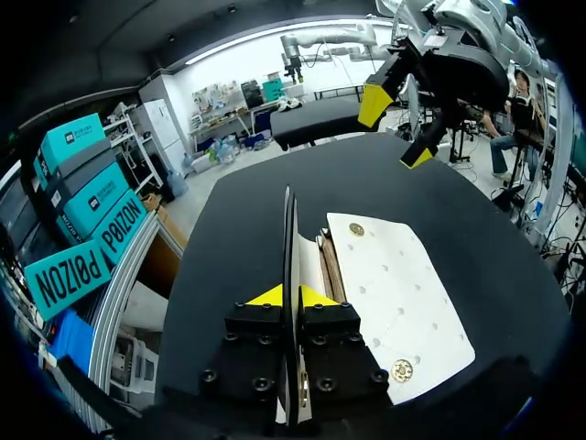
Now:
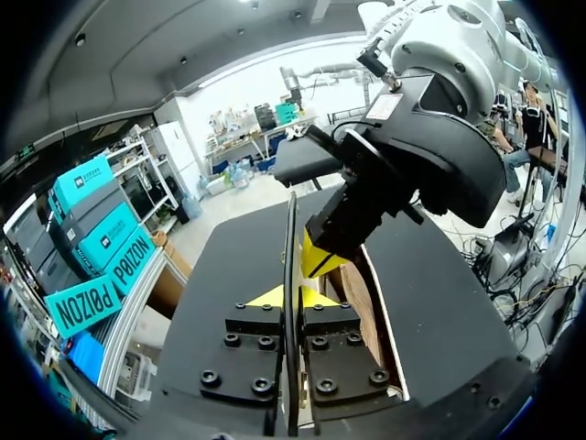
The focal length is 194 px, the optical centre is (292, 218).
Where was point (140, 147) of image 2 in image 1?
[125, 124]
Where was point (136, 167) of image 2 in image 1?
[121, 145]
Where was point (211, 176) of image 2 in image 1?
[195, 154]
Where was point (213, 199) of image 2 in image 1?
[198, 176]
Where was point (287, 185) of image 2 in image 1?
[284, 148]
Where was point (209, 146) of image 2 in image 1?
[193, 123]
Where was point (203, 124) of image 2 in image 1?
[188, 102]
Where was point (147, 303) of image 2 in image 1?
[138, 278]
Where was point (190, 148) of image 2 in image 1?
[175, 125]
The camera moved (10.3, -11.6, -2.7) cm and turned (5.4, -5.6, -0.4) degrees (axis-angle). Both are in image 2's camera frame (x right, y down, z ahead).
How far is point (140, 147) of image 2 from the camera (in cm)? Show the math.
Match in image 1: (125, 124)
Lens distortion: too large to triangulate
Depth by eye ~ 253.7 cm
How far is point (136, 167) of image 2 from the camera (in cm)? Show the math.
Match in image 1: (121, 145)
Lens distortion: too large to triangulate
Depth by eye ~ 246.1 cm
